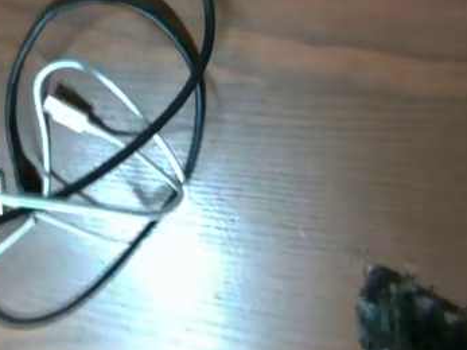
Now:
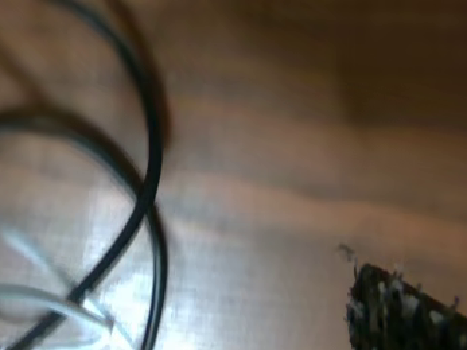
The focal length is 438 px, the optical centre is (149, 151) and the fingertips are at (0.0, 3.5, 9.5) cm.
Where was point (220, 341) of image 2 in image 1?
[243, 157]
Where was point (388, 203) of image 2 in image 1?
[368, 47]
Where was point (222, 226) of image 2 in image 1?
[246, 69]
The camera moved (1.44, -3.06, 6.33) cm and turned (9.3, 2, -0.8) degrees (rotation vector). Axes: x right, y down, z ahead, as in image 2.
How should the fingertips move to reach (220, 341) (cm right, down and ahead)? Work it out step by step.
Same point in image 1: (243, 157)
Lens distortion: small
With the camera's turn undone = (243, 157) rotated by (-9.3, -2, 0.8) degrees = (228, 230)
Shift in y = 230 - 341 = -111 px
Pixels from centre = 230 - 151 = 79 px
Depth = (focal length × move down - pixels from centre × move ahead) / shift = (438 × (-3.06) - 79 × 6.33) / (-111) = (-1340.28 - 500.07) / (-111) = -1840.35 / (-111) = 16.6 cm
Right of the camera = (x - centre x) × depth / focal length = (220 - 149) × 16.6 / 438 = 2.7 cm
Down from the camera = (y - centre y) × depth / focal length = (341 - 151) × 16.6 / 438 = 7.2 cm
Offset = (right, down, depth) - fingertips = (2.7, 7.2, 16.6) - (0.0, 3.5, 9.5) = (2.7, 3.7, 7.1) cm
Between the fingers? no
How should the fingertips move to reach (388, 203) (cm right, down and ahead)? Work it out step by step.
Same point in image 1: (368, 47)
Lens distortion: small
With the camera's turn undone = (368, 47) rotated by (-9.3, -2, 0.8) degrees = (345, 124)
Shift in y = 124 - 203 = -79 px
Pixels from centre = 124 - 151 = -27 px
Depth = (focal length × move down - pixels from centre × move ahead) / shift = (438 × (-3.06) - (-27) × 6.33) / (-79) = (-1340.28 - (-170.91)) / (-79) = -1169.37 / (-79) = 14.8 cm
Right of the camera = (x - centre x) × depth / focal length = (388 - 149) × 14.8 / 438 = 8.1 cm
Down from the camera = (y - centre y) × depth / focal length = (203 - 151) × 14.8 / 438 = 1.8 cm
Offset = (right, down, depth) - fingertips = (8.1, 1.8, 14.8) - (0.0, 3.5, 9.5) = (8.1, -1.7, 5.3) cm
Between the fingers? no
